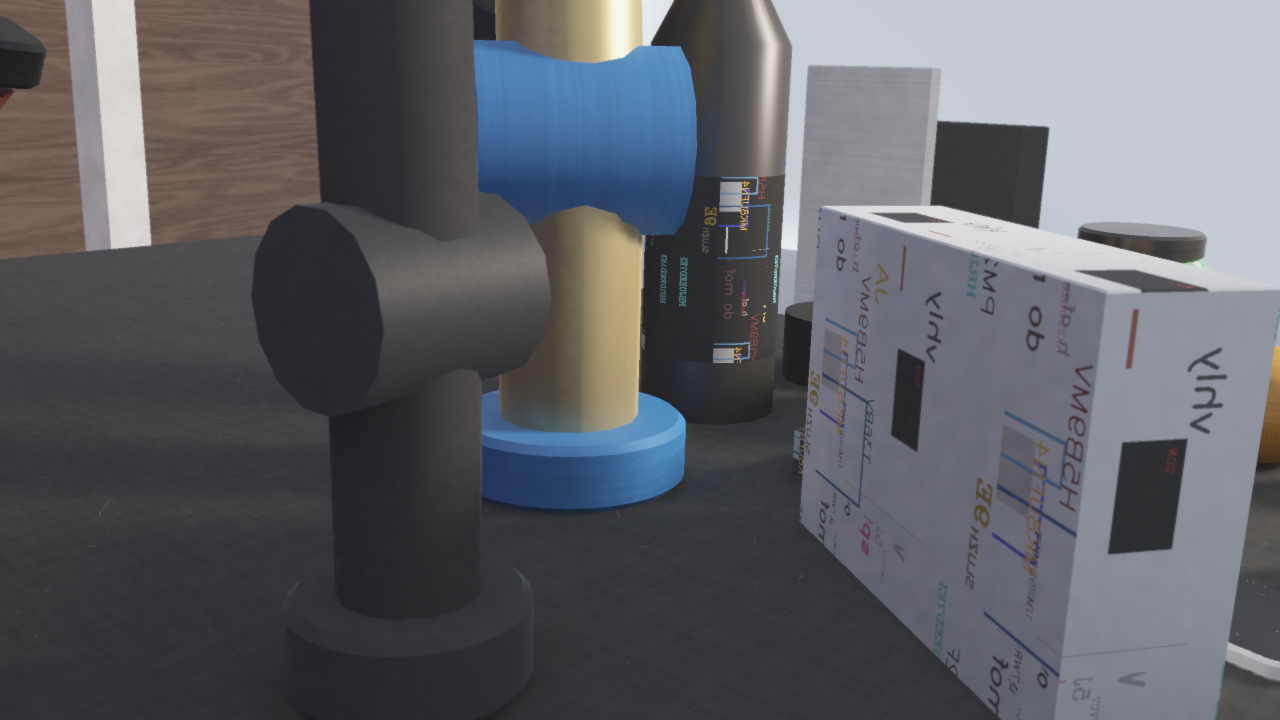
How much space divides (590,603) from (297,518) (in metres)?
0.169

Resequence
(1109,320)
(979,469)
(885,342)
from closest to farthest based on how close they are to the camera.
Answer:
(1109,320)
(979,469)
(885,342)

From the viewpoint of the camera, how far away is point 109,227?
5.502 feet

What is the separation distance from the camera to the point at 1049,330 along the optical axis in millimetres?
376

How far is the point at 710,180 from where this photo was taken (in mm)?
713

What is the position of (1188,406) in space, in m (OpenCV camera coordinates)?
(0.168, 0.014, 0.364)

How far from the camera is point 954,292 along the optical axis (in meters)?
0.433

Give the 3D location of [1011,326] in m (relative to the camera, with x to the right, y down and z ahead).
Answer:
(0.124, -0.011, 0.397)

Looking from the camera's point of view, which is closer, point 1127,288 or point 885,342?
point 1127,288

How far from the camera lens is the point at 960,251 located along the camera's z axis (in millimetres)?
428

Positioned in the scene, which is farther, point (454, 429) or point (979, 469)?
point (979, 469)

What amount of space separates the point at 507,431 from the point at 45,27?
2.734 meters

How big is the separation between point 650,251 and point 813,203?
2.163 m

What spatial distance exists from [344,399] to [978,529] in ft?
0.735

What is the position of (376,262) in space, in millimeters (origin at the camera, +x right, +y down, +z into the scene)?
(-78, -29, 352)

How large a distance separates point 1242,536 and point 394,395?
27.5cm

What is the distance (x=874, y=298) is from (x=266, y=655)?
27.9cm

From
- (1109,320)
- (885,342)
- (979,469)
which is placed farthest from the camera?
(885,342)

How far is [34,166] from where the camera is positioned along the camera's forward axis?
285.1cm

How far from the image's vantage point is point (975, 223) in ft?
1.643

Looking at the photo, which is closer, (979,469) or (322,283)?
(322,283)

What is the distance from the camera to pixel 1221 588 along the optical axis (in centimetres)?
38.5

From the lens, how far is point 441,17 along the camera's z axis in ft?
1.186
